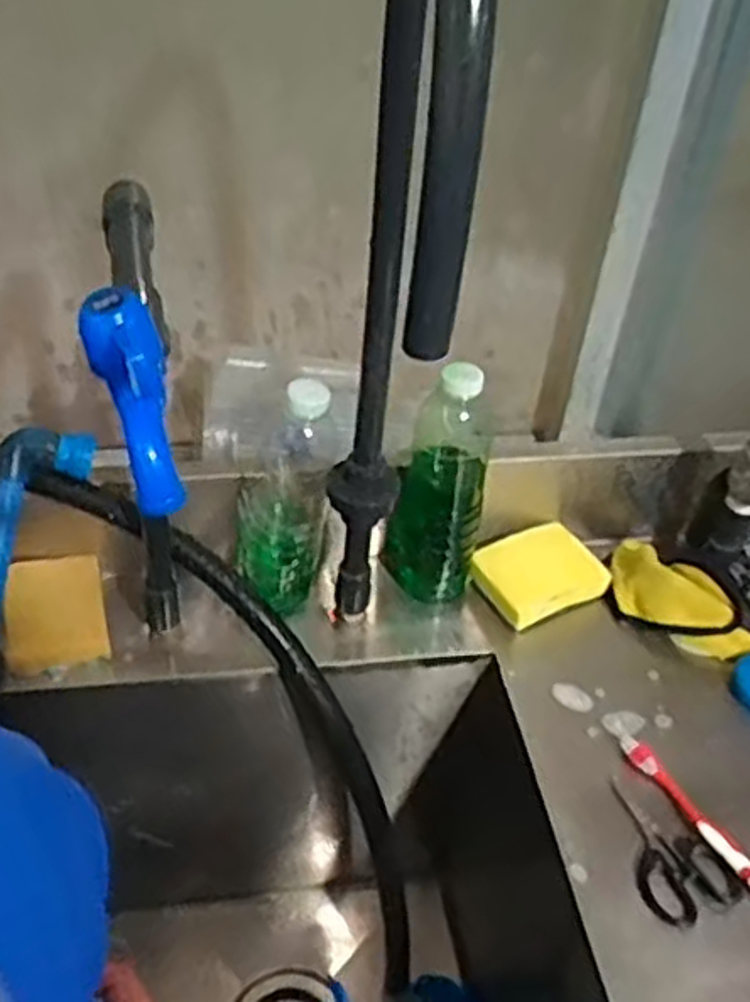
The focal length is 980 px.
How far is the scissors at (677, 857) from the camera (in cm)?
66.1
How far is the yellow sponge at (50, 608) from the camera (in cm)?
76.9
